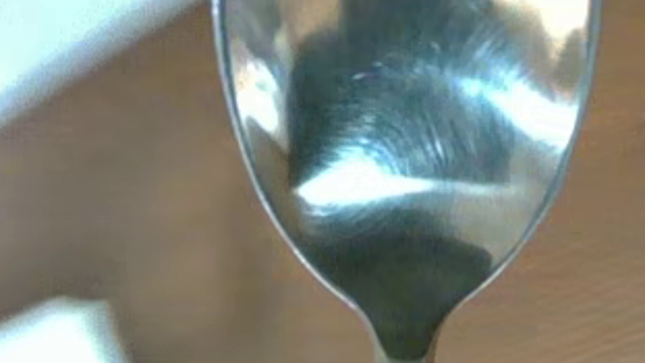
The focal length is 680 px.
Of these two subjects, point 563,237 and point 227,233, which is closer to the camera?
point 563,237

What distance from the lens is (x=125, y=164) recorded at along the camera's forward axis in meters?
0.34

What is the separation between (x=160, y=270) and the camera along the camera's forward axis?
0.32 meters

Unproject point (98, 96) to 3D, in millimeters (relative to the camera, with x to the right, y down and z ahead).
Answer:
(-108, -41, 347)

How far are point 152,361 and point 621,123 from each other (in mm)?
231

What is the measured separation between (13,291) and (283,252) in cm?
15.3

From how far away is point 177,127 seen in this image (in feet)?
1.07

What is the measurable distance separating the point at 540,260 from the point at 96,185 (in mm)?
215

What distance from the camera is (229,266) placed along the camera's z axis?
0.31m

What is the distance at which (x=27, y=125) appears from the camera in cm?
36.3

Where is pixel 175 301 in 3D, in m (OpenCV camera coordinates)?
(-0.066, 0.056, 0.317)

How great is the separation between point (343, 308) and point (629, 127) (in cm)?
13.5

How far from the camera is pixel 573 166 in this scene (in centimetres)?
25.1

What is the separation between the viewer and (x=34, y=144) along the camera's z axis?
360 mm

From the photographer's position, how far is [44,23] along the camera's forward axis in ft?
1.09

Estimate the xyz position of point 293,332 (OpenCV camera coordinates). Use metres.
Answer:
(-0.012, 0.065, 0.291)

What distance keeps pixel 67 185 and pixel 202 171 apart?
7.8 cm

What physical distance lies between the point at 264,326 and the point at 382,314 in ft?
0.74

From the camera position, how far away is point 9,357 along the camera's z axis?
303 millimetres
